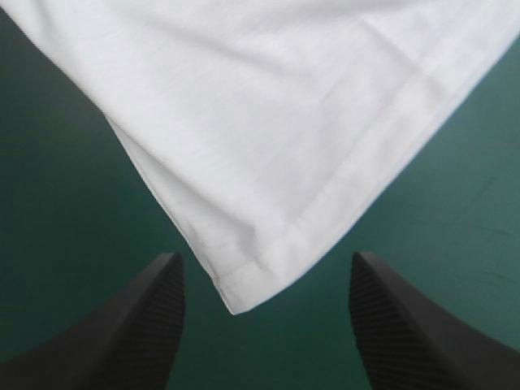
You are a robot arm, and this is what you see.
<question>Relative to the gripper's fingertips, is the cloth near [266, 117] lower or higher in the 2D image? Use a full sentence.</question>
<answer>The cloth near [266, 117] is higher in the 2D image.</answer>
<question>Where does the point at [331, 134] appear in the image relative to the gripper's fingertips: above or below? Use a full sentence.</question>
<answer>The point at [331, 134] appears above the gripper's fingertips in the image.</answer>
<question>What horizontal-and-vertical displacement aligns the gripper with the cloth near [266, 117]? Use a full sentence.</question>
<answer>Getting the TCP in line with the cloth takes 0.2 cm to the right and 2.7 cm up.</answer>
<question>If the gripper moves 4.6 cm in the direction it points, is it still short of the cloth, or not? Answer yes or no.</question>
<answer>yes</answer>
